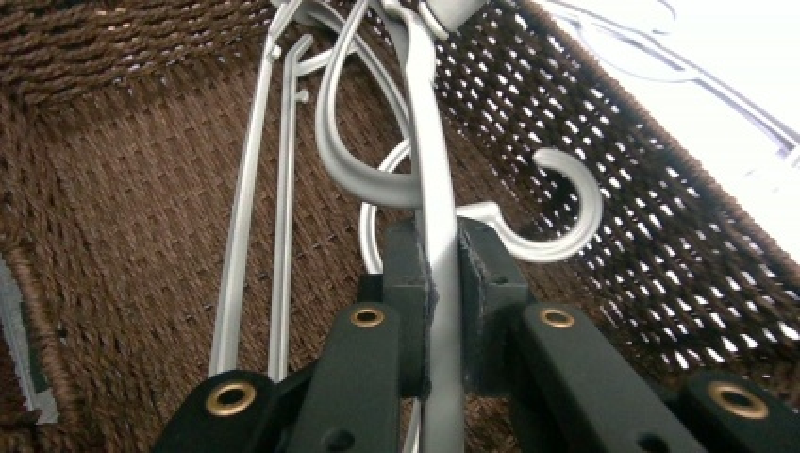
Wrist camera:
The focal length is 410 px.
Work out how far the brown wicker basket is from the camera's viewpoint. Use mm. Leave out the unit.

285

